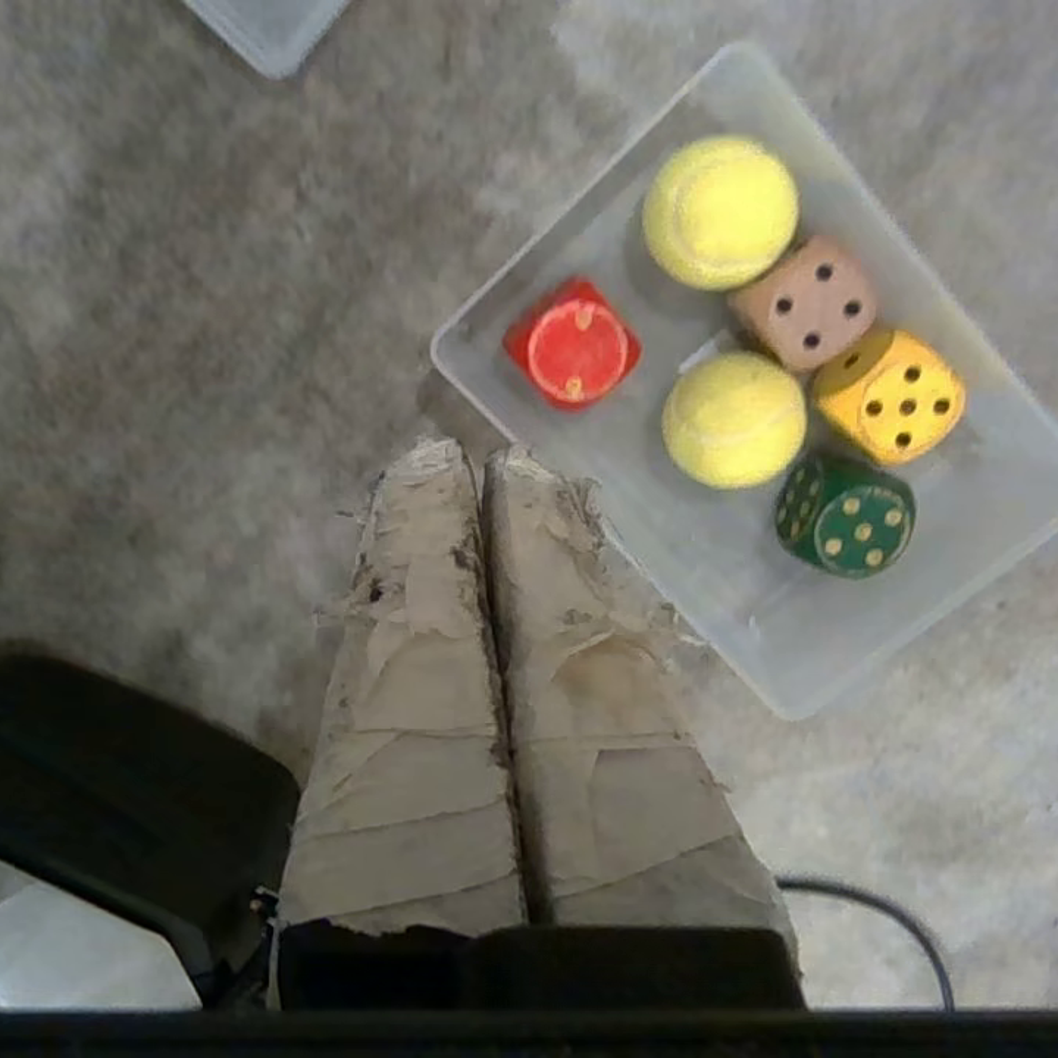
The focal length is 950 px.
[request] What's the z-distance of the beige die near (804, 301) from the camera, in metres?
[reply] ~0.416 metres
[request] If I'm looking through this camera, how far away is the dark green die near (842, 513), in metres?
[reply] ~0.450 metres
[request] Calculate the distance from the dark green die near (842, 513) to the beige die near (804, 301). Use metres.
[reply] ~0.105 metres
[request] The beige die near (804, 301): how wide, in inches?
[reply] ~2.0 inches
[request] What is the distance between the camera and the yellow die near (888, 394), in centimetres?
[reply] ~42.9 centimetres
